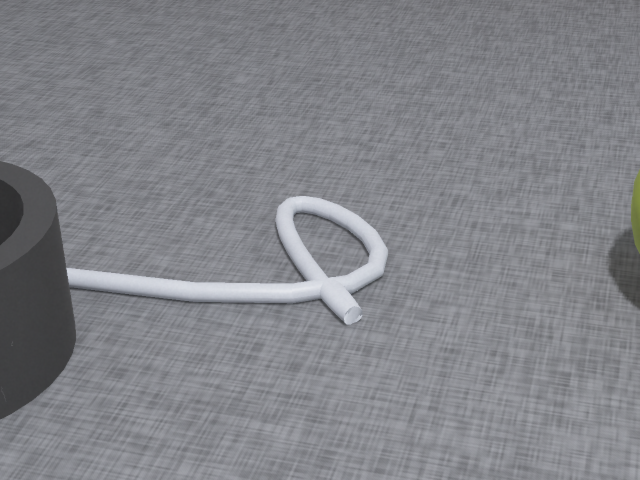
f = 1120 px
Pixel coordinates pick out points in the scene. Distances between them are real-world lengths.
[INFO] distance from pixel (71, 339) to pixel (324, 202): 0.119 m.
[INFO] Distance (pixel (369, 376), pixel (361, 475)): 0.045 m.
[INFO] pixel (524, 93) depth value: 0.541 m.
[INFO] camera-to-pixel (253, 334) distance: 0.370 m.
